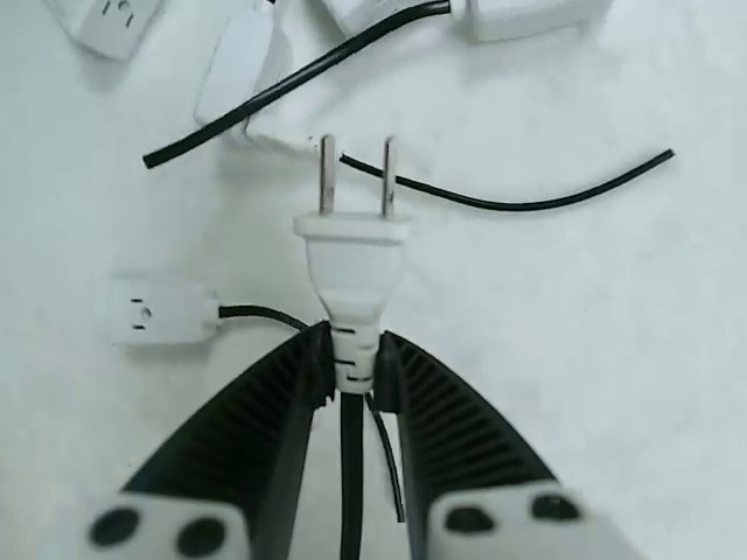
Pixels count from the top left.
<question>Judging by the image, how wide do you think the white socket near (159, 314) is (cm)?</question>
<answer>about 3.2 centimeters</answer>
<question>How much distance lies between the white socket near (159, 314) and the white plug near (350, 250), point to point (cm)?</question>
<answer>about 16.9 centimeters</answer>
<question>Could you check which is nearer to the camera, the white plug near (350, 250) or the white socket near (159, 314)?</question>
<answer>the white plug</answer>
